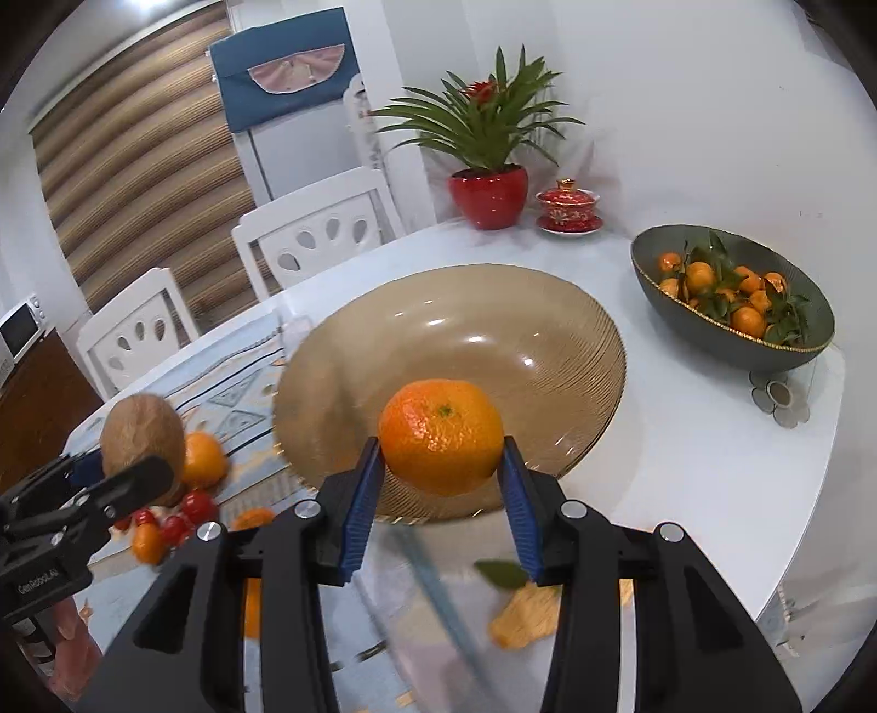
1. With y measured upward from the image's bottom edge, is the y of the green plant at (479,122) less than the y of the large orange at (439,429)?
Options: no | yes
no
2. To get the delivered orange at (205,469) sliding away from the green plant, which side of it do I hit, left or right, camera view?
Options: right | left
right
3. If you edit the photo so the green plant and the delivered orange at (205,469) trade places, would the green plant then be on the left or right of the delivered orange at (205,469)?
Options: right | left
left
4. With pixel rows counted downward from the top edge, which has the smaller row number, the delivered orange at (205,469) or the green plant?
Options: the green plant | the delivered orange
the green plant
